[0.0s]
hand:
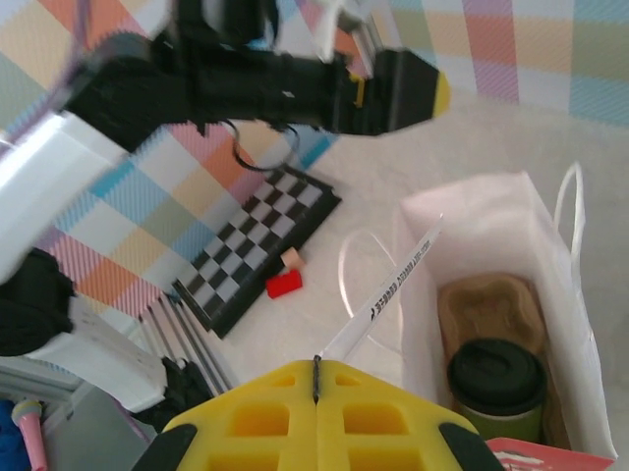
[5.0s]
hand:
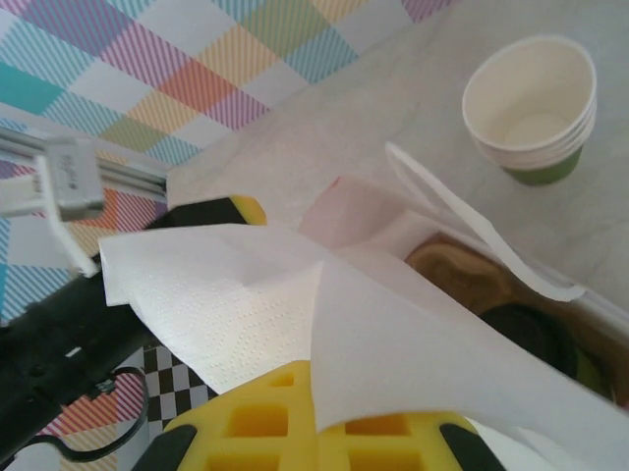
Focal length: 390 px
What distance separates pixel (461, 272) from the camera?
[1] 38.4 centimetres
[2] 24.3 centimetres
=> [1]
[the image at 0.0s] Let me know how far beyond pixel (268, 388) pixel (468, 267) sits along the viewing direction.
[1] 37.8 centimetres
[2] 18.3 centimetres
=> [1]
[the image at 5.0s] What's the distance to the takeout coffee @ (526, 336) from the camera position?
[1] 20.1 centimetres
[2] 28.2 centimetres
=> [2]
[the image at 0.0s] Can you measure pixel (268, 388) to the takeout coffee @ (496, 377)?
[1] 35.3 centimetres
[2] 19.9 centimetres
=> [1]
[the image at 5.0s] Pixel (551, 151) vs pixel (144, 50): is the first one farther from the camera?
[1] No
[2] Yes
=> [1]
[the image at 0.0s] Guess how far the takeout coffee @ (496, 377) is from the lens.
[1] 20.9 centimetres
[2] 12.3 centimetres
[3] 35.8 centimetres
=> [3]
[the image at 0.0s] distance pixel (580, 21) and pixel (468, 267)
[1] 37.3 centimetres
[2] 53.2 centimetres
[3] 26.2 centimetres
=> [1]
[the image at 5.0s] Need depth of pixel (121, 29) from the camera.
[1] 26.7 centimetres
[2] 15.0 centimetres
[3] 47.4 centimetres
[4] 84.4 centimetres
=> [3]
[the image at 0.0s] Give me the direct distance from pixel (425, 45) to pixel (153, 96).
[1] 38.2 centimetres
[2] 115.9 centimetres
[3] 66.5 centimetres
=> [3]
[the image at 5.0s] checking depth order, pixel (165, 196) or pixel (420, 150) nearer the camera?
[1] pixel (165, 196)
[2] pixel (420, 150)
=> [2]
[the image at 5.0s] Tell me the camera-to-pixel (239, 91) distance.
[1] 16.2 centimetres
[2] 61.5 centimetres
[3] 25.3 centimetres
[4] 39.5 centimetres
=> [2]
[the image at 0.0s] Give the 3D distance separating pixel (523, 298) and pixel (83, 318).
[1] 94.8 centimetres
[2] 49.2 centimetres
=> [2]
